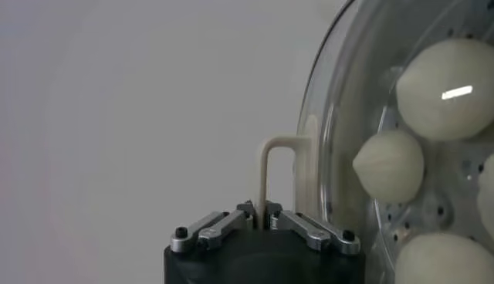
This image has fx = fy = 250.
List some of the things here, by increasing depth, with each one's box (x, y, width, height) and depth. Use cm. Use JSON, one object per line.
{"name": "white bun", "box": [395, 234, 99, 50], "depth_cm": 13.6}
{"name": "white bun", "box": [396, 39, 98, 101], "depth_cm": 19.4}
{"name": "white bun", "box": [353, 130, 71, 73], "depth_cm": 25.3}

